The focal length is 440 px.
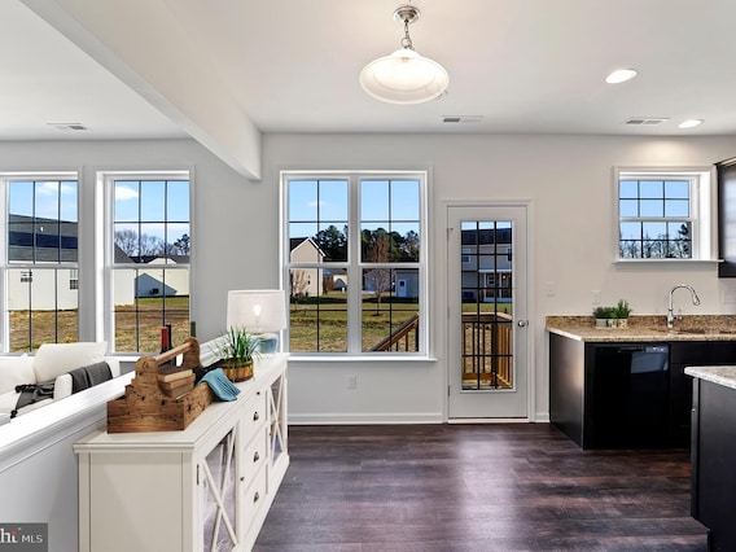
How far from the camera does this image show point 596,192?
4.01 meters

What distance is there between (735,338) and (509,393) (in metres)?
1.79

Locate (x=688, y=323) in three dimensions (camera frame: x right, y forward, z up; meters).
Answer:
(2.96, 3.98, -0.44)

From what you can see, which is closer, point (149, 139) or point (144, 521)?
point (144, 521)

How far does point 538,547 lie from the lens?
85.1 inches

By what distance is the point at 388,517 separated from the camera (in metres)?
2.43

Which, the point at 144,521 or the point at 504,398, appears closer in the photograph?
the point at 144,521

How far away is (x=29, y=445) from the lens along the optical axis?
4.22 ft

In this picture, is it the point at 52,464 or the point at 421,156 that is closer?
the point at 52,464

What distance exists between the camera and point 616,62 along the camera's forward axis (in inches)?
104

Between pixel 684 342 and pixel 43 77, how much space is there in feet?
16.1

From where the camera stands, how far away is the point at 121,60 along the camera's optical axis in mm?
1732

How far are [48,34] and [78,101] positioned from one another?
3.23ft

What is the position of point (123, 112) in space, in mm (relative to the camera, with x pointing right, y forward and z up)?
(-1885, 3389, 1266)

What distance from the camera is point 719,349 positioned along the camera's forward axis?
3.38 meters

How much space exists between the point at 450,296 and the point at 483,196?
3.18 feet

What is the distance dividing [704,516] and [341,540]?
1758mm

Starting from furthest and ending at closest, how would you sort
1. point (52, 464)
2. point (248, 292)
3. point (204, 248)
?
point (204, 248)
point (248, 292)
point (52, 464)

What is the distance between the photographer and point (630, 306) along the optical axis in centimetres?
401

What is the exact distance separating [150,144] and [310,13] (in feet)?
8.42

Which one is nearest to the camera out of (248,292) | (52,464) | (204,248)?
(52,464)

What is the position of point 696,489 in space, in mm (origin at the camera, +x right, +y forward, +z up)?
(1608, 2111, -1043)

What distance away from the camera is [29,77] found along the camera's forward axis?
2779mm
